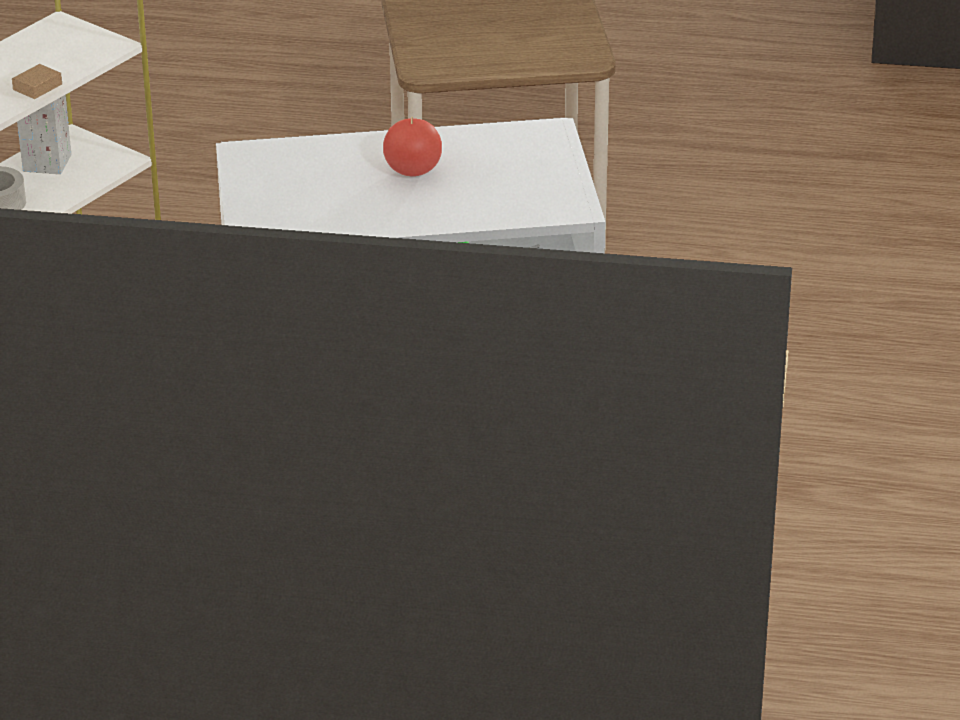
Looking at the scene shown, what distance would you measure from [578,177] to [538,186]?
61mm

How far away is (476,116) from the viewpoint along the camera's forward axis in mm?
6423

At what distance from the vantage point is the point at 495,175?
3.953 m

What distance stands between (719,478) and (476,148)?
0.666m

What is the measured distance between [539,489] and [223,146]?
2.383ft

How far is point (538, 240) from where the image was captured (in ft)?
13.364

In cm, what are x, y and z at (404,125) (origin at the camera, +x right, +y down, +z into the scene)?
(-10.5, -32.5, 391.8)

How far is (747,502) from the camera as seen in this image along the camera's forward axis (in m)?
3.654

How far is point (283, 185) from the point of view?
3.934 metres

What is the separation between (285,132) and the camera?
20.895 feet

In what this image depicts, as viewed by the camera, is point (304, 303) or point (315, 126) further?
point (315, 126)

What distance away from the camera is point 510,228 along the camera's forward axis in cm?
383.9

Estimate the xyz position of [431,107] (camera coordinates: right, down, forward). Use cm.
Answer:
(-11.1, -57.6, 645.8)

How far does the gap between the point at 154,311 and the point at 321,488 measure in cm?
33.5

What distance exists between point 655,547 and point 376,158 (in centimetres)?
70.6

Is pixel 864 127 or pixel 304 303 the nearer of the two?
pixel 304 303

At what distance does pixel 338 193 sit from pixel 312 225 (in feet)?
0.291

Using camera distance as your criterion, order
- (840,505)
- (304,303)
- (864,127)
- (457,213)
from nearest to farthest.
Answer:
1. (304,303)
2. (457,213)
3. (840,505)
4. (864,127)

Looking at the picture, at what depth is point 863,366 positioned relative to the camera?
5.605m

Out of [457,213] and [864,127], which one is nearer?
[457,213]

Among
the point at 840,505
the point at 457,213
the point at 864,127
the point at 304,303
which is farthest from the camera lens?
the point at 864,127

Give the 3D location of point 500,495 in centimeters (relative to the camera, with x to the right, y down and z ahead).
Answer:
(2.7, 17.8, 370.6)

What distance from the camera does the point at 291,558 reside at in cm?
382.0
